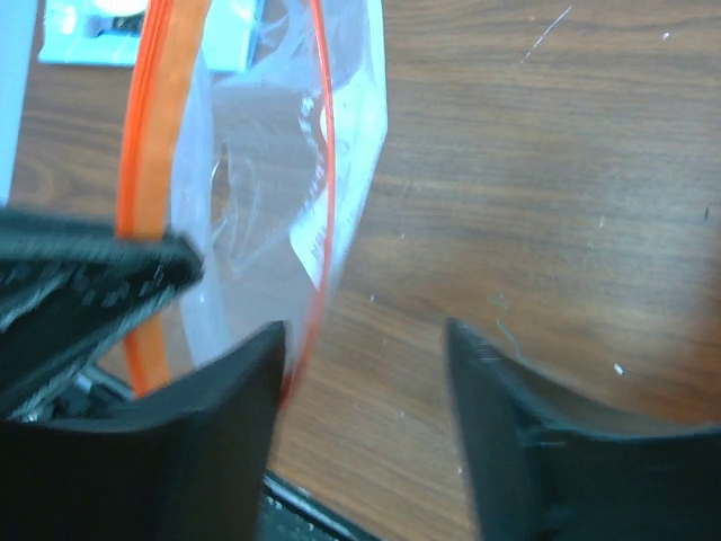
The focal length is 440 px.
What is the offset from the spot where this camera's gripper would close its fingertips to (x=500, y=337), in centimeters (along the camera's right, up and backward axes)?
(7.9, -1.8, -11.4)

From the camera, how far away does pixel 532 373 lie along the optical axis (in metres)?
0.095

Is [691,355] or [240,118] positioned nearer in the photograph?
[691,355]

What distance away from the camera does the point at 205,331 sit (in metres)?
0.370

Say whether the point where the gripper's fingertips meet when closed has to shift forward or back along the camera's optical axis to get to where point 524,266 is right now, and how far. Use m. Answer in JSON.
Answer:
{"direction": "forward", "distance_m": 0.108}

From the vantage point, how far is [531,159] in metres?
0.256

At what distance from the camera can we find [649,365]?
0.228 metres

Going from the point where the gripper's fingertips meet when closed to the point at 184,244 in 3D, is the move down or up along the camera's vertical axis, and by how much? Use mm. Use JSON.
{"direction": "up", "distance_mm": 29}

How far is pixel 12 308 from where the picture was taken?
114 millimetres

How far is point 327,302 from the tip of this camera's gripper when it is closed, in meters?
0.172

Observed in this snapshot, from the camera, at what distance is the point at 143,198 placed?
0.125 meters

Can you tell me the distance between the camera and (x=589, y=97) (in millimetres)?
241

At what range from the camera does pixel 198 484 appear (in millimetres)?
72

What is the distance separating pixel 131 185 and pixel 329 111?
0.709ft

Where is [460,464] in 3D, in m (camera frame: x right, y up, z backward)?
(0.056, -0.116, -0.274)

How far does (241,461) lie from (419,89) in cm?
25.9

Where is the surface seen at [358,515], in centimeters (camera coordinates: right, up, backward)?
(-0.8, -16.6, -30.6)

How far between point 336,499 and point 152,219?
0.258 meters

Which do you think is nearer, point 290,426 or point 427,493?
point 427,493

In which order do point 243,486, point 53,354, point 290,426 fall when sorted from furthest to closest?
1. point 290,426
2. point 53,354
3. point 243,486

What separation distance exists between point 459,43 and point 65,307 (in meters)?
0.259

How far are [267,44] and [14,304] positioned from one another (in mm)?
300

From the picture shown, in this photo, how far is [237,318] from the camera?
35.3 centimetres

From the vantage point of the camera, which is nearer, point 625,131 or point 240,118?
point 625,131

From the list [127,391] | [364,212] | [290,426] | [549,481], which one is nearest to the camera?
[549,481]

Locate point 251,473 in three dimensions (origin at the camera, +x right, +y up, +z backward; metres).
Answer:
(-0.028, -0.046, -0.103)

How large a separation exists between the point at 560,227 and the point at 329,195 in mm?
152
